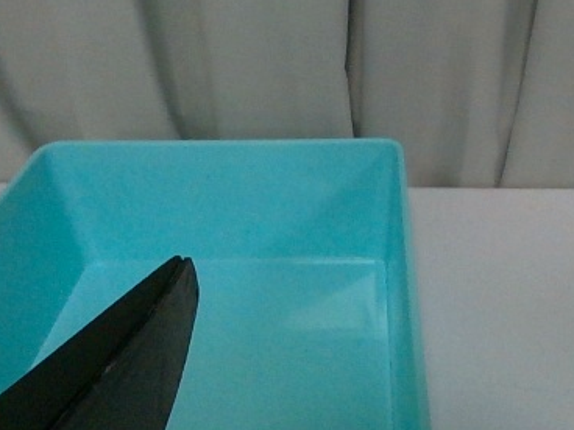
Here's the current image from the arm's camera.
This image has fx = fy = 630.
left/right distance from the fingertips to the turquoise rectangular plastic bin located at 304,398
5.3 cm to the left
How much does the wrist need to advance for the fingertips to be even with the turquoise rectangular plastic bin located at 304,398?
15.7 cm
